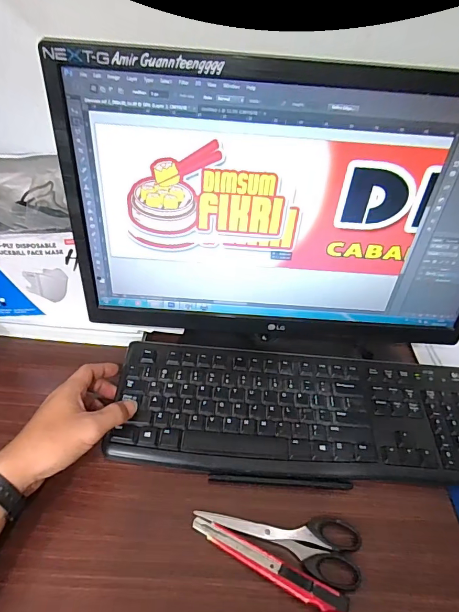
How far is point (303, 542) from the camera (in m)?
0.361
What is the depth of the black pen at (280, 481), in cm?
40.4
